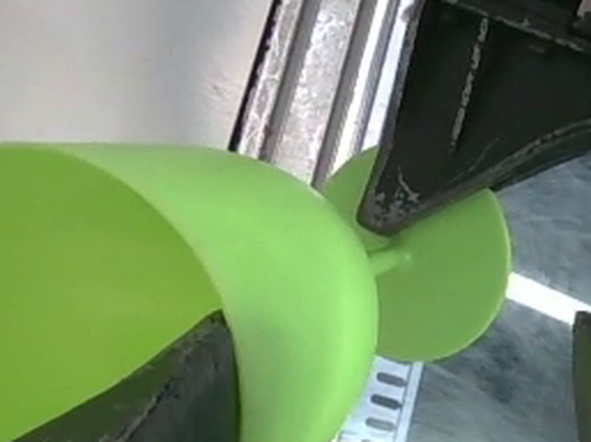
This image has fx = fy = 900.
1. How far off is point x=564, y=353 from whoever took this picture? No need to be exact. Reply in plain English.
Depth: 0.50 metres.
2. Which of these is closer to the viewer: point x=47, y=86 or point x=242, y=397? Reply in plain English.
Point x=242, y=397 sits closer.
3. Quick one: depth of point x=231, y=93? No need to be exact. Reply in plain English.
The camera is 0.40 metres from point x=231, y=93.
